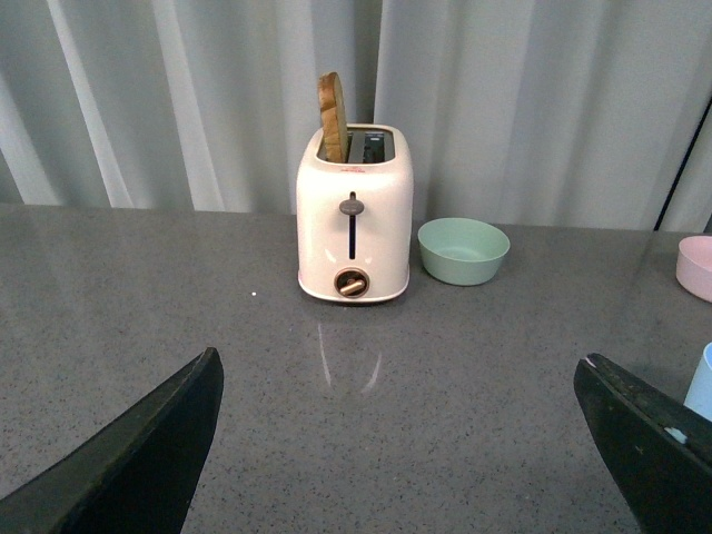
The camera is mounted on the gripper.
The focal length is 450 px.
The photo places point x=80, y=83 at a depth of 0.639 metres.
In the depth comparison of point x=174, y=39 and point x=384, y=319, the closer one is point x=384, y=319.
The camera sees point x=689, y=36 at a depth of 0.575 metres.
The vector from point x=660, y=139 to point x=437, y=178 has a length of 0.326 metres.
